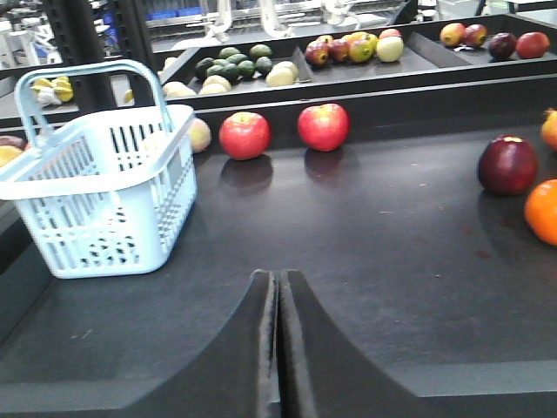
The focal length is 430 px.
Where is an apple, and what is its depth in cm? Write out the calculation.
Pixel: (324, 124)
Edge pixels: (298, 127), (348, 127)
Size in pixels = 348 - 298 = 50 px
Actual size ≈ 9.8 cm
Distance = focal length * actual size / size in pixels = 430 * 9.8 / 50 = 84.3 cm
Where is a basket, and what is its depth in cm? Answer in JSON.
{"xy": [101, 189], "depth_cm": 46.9}
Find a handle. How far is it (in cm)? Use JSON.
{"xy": [28, 108], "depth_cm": 56.2}
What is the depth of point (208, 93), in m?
1.103
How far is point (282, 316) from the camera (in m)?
0.097
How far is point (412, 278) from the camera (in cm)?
49.8
